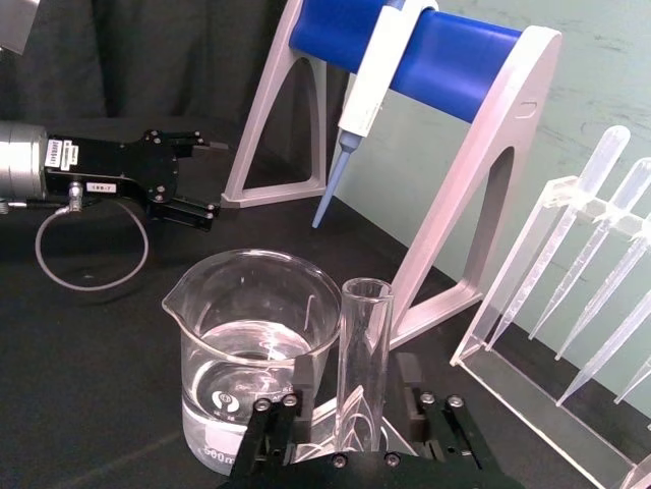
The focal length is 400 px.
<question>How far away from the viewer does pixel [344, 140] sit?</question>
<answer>The range from the camera to pixel [344, 140] is 36.0 centimetres.</answer>
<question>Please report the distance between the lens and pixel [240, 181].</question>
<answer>From the lens, pixel [240, 181] is about 52.8 centimetres away.</answer>
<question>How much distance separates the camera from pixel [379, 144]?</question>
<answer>Pixel [379, 144] lies at roughly 91.1 centimetres from the camera.</answer>
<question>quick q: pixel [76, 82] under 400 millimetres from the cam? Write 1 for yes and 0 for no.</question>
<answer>0</answer>
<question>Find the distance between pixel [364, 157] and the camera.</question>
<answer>In camera coordinates, pixel [364, 157] has a depth of 95.5 centimetres.</answer>
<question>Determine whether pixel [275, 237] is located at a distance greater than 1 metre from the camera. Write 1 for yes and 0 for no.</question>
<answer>0</answer>
